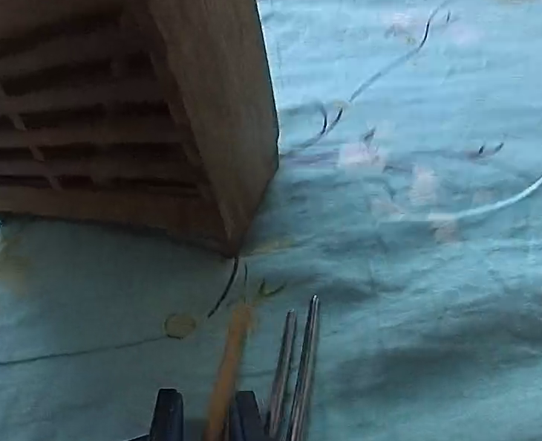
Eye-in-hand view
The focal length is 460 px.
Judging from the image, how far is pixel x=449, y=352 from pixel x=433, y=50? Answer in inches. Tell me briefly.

In the real scene, pixel x=449, y=352 and pixel x=433, y=50 are separated by 8.0 inches, point to point.

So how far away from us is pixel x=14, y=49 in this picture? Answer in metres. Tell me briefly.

Pixel x=14, y=49 lies at roughly 0.122 metres from the camera.

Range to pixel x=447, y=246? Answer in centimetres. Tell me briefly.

Pixel x=447, y=246 lies at roughly 15.1 centimetres from the camera.

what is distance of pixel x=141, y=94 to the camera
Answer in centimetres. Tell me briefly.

The distance between the lens and pixel x=141, y=94 is 12.5 centimetres.

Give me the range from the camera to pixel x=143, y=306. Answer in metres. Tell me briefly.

The camera is separated from pixel x=143, y=306 by 0.154 metres.

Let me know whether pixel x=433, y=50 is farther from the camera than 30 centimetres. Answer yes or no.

No.

